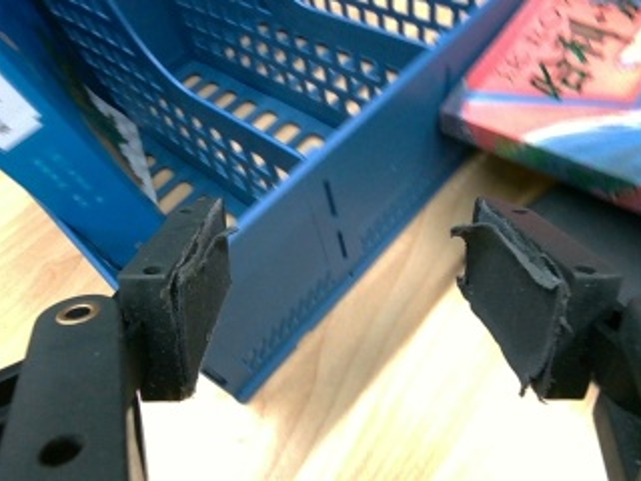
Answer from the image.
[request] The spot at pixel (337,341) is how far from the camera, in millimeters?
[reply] 219
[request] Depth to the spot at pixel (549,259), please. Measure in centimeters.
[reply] 7.7
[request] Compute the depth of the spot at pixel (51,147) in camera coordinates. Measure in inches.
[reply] 6.1
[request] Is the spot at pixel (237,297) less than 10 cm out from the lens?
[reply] no
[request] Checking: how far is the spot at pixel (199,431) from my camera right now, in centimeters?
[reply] 20.7
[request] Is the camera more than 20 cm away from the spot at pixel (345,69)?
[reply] yes
